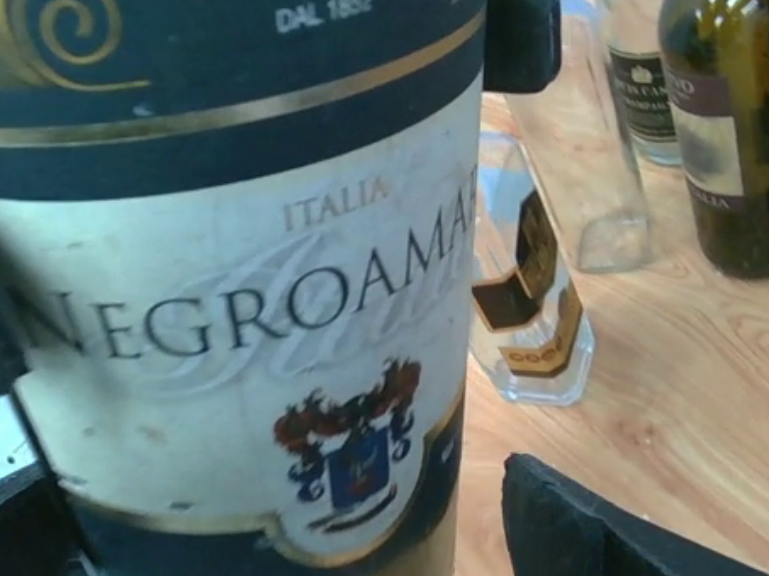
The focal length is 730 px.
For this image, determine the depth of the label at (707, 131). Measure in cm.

39.5 cm.

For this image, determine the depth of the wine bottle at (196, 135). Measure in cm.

7.1 cm.

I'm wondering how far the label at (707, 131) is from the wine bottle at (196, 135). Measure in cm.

40.9 cm.

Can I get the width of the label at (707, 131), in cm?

3.1 cm.

